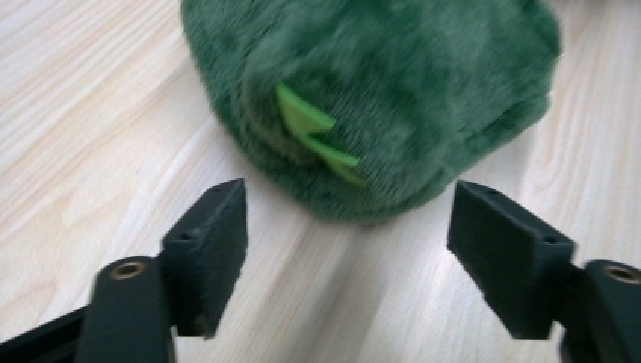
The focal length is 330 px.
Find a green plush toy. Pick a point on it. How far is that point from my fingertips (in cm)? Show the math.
Where the fingertips would meet: pixel (348, 203), depth ≈ 11.4 cm
Green plush toy: pixel (371, 91), depth ≈ 10.1 cm
Ahead = object depth - fingertip depth = 10.1 - 11.4 = -1.3 cm
Right of the fingertips ≈ 0.6 cm
Down from the fingertips ≈ -3.5 cm
Distance = √(ahead² + right² + down²) = √((-1.3)² + 0.6² + (-3.5)²) = 3.8 cm
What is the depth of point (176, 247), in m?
0.065
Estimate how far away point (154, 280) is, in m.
0.061
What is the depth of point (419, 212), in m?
0.149
